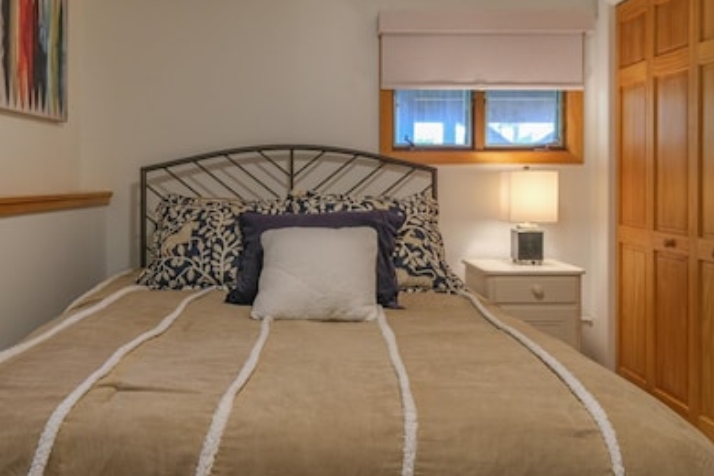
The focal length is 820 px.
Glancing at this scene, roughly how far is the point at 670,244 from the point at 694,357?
480mm

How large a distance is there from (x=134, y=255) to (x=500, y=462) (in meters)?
2.98

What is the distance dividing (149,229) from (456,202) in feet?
5.02

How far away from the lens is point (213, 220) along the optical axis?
3302 millimetres

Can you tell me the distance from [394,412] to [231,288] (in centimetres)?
164

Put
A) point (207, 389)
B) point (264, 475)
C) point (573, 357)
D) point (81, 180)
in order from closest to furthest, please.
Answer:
point (264, 475)
point (207, 389)
point (573, 357)
point (81, 180)

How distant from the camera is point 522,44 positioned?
4062 mm

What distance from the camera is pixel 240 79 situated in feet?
13.1

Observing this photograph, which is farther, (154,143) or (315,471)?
(154,143)

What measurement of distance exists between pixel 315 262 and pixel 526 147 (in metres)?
1.92

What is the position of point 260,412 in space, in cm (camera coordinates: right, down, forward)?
(-18, 32, 150)

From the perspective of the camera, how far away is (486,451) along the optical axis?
142 centimetres

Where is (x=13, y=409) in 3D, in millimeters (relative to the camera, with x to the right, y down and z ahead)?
(-642, 320, 1479)

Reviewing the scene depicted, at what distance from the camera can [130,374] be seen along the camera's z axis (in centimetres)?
173

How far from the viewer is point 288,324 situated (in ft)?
7.97

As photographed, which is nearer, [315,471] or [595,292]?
[315,471]

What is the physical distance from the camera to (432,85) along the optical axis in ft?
13.2

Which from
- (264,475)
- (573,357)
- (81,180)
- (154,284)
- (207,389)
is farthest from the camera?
(81,180)

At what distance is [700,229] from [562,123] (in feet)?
3.85

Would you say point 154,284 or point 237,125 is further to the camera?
point 237,125

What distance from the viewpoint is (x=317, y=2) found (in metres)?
4.02

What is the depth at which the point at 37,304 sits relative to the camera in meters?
3.08

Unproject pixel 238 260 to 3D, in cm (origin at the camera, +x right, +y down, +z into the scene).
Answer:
(-45, 9, 308)
